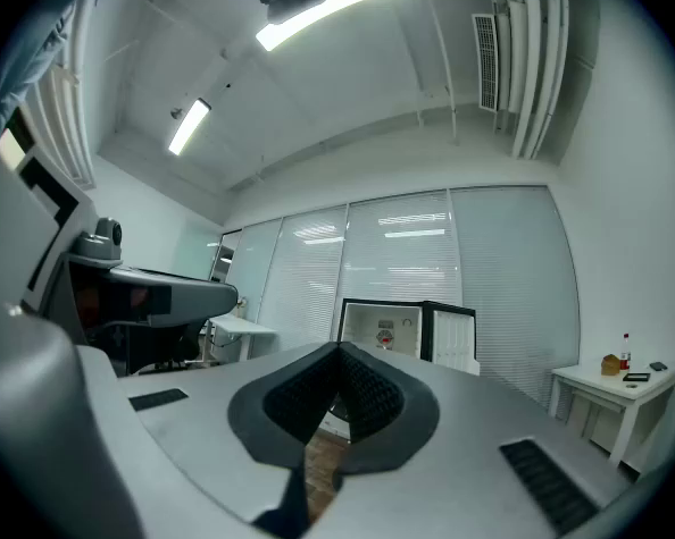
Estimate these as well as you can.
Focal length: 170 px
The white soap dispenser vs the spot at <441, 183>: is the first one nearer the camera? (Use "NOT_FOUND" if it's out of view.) NOT_FOUND
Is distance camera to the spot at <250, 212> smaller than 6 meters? yes
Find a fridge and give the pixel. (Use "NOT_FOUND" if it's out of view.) <403, 323>
